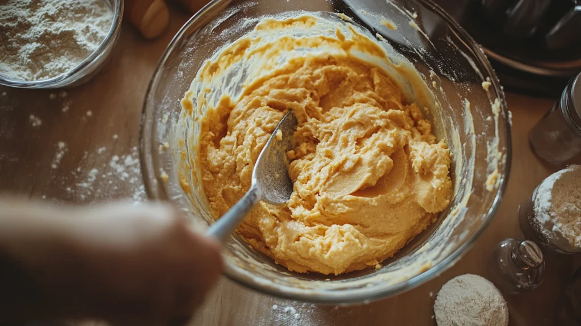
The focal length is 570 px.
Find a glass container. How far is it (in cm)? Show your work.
Position in the image: (517, 266)
Opposite edges: (497, 245), (536, 286)
Span in the image = √((536 − 497)² + (286 − 245)²) = 57 px
Real span ≈ 4.5 cm
Depth = focal length × real span ÷ span in the image = 570 × 4.5 ÷ 57 = 45.0 cm
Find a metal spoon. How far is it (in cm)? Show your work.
Position in the image: (263, 180)
Opposite edges: (222, 243), (297, 122)
Span in the image = √((297 − 222)² + (243 − 122)²) = 142 px
Real span ≈ 10.5 cm
Depth = focal length × real span ÷ span in the image = 570 × 10.5 ÷ 142 = 42.1 cm
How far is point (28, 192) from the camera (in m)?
0.494
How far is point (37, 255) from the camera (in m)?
0.278
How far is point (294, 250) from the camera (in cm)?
40.6
